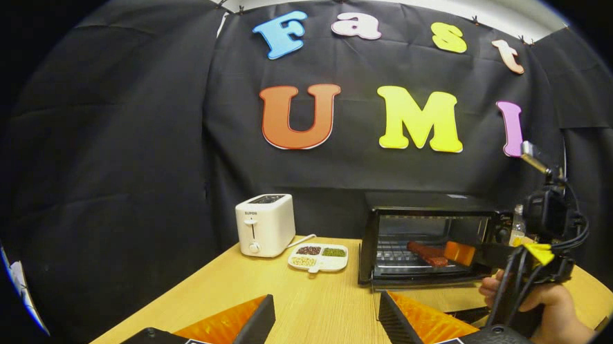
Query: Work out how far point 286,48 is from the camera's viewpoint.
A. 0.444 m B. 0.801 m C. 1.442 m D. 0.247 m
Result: B
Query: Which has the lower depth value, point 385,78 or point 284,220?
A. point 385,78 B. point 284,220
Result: B
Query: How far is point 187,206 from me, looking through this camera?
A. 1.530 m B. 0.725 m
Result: B
